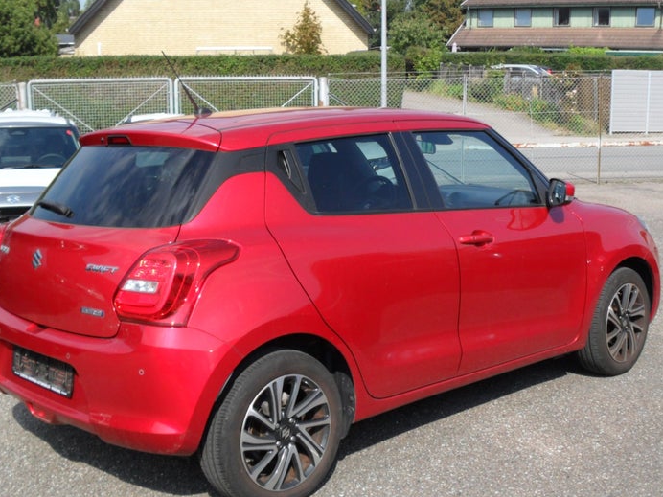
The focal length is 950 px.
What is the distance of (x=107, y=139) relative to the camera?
4.72m

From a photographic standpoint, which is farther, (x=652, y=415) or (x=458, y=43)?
(x=458, y=43)

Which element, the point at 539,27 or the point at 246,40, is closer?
the point at 246,40

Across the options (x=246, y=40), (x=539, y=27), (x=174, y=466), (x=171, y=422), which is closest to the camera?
(x=171, y=422)

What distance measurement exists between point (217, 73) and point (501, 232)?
2748cm

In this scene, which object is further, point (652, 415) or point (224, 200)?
point (652, 415)

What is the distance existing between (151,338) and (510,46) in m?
64.3

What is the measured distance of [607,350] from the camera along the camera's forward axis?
5.92m

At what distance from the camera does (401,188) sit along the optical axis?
488 centimetres

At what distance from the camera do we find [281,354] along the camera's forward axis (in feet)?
13.7

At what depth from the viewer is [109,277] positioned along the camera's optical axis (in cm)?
405

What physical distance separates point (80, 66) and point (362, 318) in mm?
29983

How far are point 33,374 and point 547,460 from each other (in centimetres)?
254

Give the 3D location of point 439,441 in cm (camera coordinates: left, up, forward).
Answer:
(-57, -103, 503)

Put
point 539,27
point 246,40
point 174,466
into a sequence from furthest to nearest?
point 539,27, point 246,40, point 174,466

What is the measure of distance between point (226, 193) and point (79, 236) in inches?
27.5

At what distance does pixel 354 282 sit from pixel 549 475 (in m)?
1.34

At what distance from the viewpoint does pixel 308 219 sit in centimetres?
441

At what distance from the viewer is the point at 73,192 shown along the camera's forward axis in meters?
4.67

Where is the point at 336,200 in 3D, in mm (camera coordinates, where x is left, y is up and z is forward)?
(-26, 229, 4579)

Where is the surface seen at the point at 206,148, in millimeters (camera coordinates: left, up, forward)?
(558, 445, 4291)

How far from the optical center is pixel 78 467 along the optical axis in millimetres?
4790

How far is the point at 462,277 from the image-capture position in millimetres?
4929
